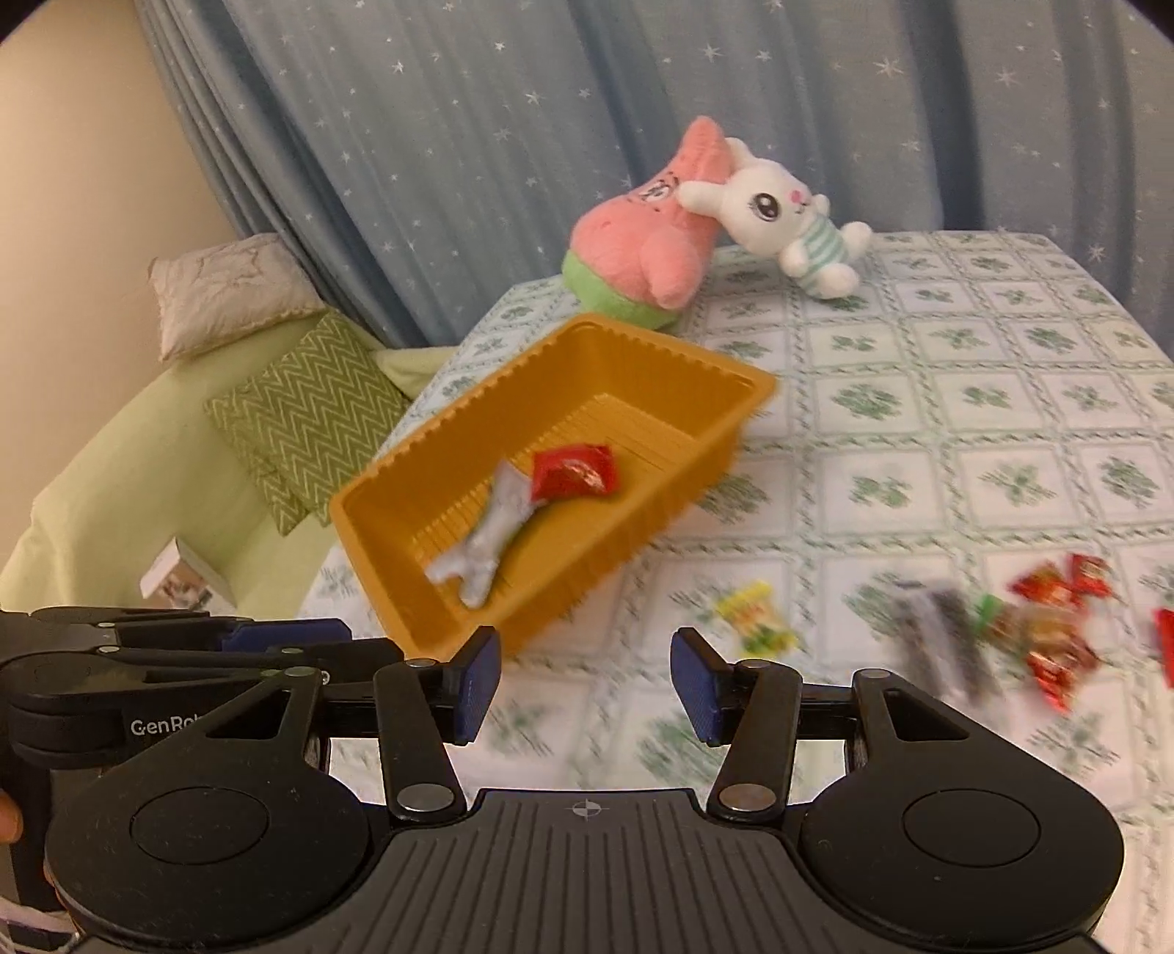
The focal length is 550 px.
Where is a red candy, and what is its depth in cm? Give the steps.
Pixel: (577, 468)
Endpoints: (532, 476), (615, 466)
Size in the image = sqrt((615 - 532)^2 + (476 - 466)^2) = 84 px
Actual size: about 5.8 cm
Depth = focal length * actual size / size in the image = 550 * 5.8 / 84 = 38.0 cm
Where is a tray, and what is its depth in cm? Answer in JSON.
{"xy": [670, 405], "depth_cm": 40.8}
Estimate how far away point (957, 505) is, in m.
0.285
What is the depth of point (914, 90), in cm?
41.2
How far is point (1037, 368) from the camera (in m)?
0.327
